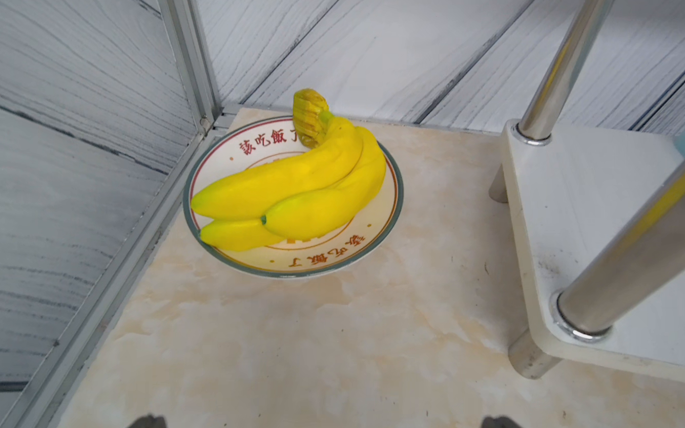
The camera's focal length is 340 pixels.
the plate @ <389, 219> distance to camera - 0.29 meters.
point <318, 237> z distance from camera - 0.29 meters.
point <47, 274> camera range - 0.26 meters.
